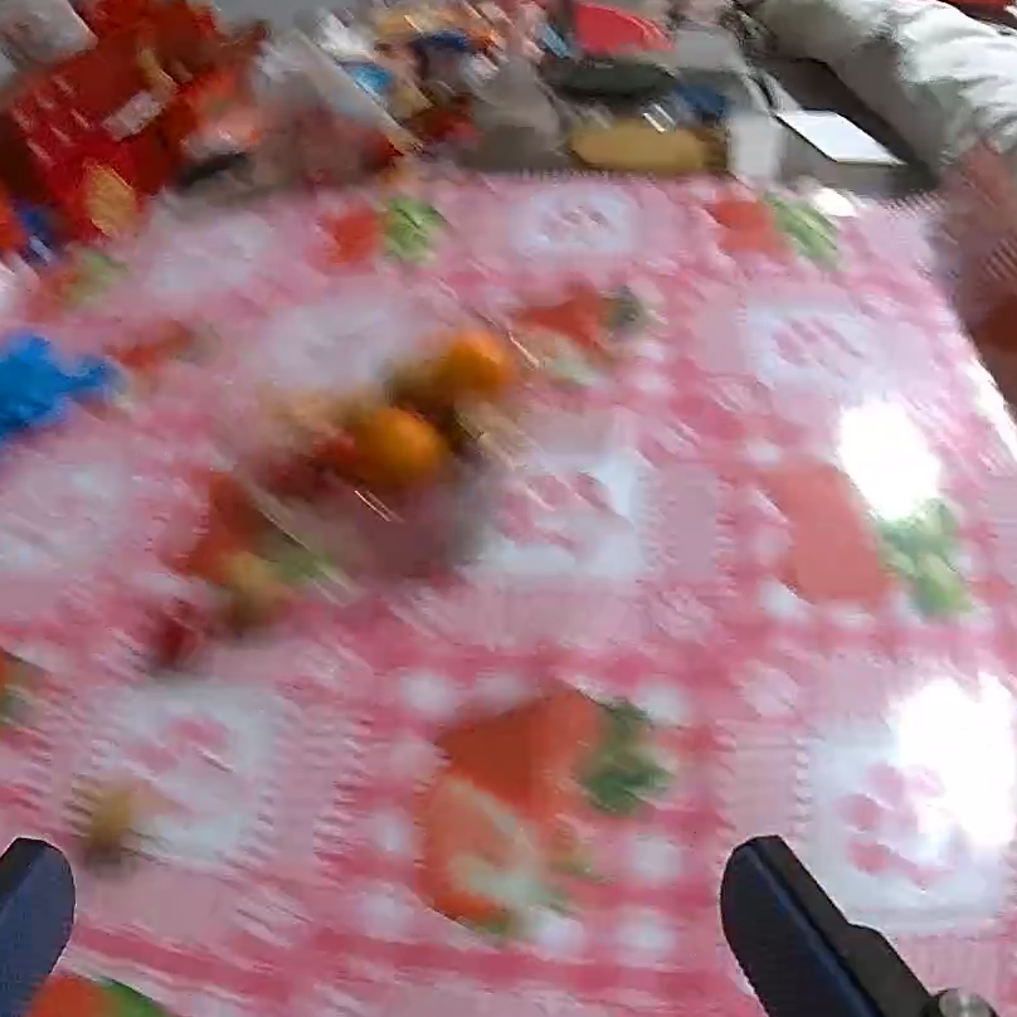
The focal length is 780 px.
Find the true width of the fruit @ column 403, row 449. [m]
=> 0.033m
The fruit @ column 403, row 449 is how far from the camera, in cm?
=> 28.8cm
